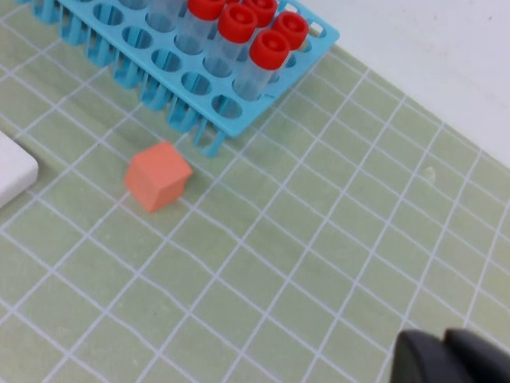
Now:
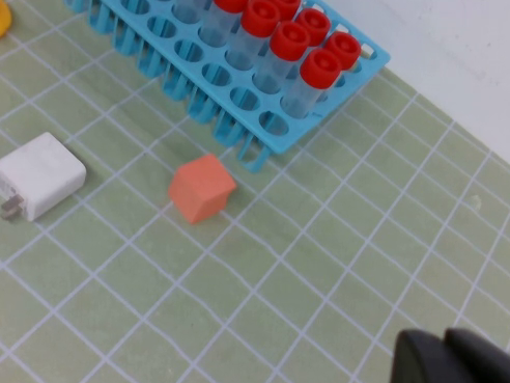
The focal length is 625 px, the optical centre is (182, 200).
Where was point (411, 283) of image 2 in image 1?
[370, 258]
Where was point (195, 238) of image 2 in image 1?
[154, 226]
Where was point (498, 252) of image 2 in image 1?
[453, 222]
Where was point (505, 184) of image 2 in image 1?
[458, 154]
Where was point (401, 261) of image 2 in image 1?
[360, 236]
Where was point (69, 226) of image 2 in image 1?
[25, 223]
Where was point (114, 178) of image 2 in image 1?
[68, 170]
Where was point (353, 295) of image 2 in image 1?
[315, 273]
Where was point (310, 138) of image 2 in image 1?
[265, 120]
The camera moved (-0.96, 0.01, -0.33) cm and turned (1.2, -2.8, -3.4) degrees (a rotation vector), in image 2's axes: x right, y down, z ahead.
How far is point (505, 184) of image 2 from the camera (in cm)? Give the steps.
In image 1: (458, 154)
Lens distortion: small
Corrected for the turn = (458, 154) rotated by (-1.2, 2.8, 3.4) degrees = (497, 184)
Disparity in x = 497 − 505 = -8 px, too small to triangulate
Depth by eye ≈ 62.1 cm
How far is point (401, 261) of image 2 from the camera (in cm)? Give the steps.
In image 1: (360, 236)
Lens distortion: small
Corrected for the turn = (360, 236) rotated by (-1.2, 2.8, 3.4) degrees = (391, 261)
Disparity in x = 391 − 401 = -10 px
Pixels from centre = 391 − 182 = 209 px
Depth = (focal length × move right − pixels from centre × move ahead) / disparity = (625 × (-0.96) − 209 × (-0.33)) / (-10) = (-600 − (-68.97)) / (-10) = -531.03 / (-10) = 53.1 cm
